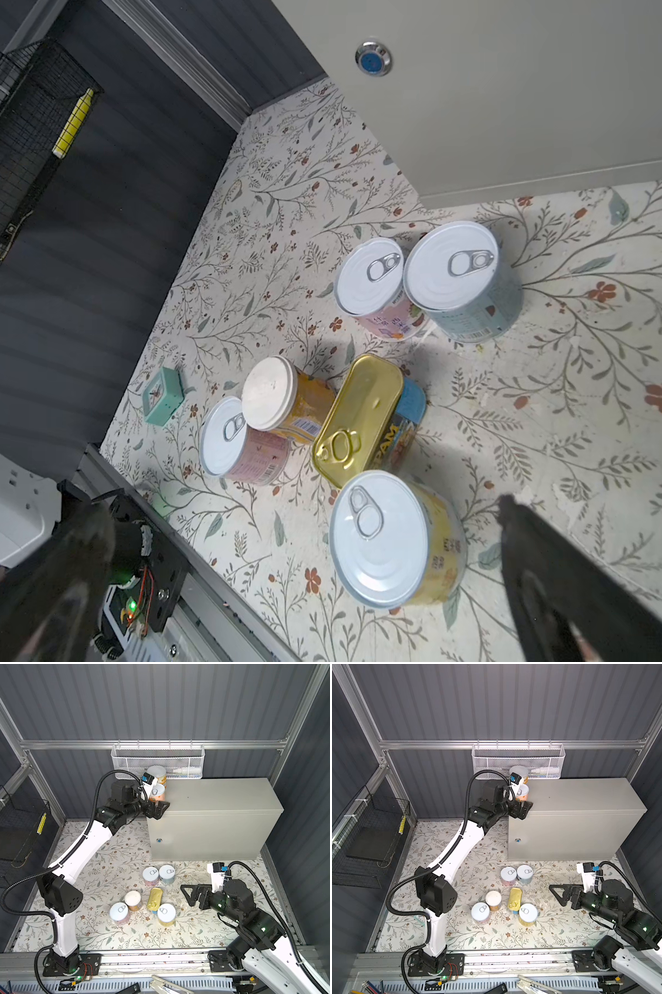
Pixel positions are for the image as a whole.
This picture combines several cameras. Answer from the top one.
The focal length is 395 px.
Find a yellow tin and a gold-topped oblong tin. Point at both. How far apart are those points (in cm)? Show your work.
Yellow tin: at (378, 537), depth ≈ 25.7 cm
Gold-topped oblong tin: at (361, 415), depth ≈ 31.8 cm
Difference across the image ≈ 5.8 cm
Depth difference = 31.8 − 25.7 = 6.1 cm
Distance = √(difference across the image² + depth difference²) = √(5.8² + 6.1²) = 8.4 cm
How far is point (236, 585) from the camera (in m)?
0.389
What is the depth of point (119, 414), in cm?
70.3
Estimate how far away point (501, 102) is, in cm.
27.8
